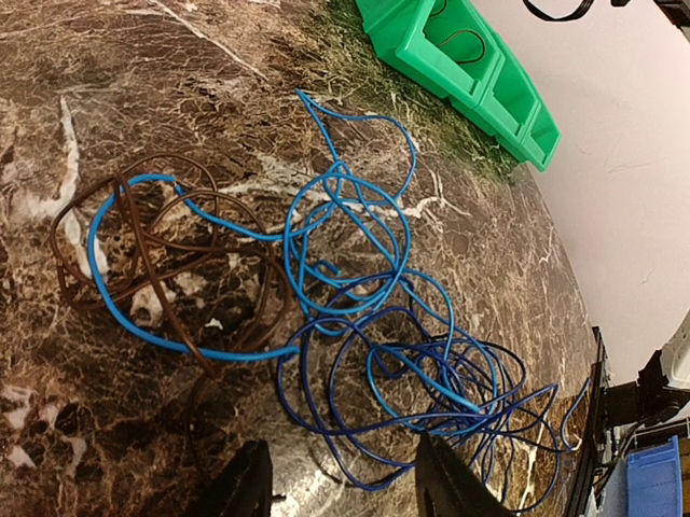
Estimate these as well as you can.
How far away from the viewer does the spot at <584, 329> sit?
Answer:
~48.7 cm
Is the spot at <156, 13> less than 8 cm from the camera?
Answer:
no
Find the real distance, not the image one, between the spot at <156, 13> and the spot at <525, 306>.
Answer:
~35.9 cm
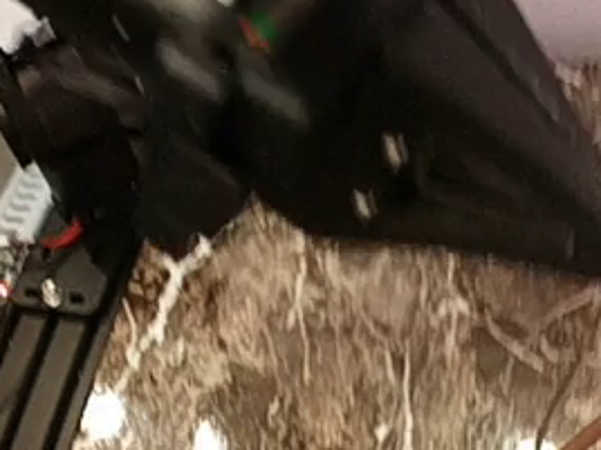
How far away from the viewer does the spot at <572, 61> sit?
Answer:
~54.8 cm
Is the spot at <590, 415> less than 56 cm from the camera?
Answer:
yes
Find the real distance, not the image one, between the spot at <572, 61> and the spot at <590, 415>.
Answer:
~28.8 cm
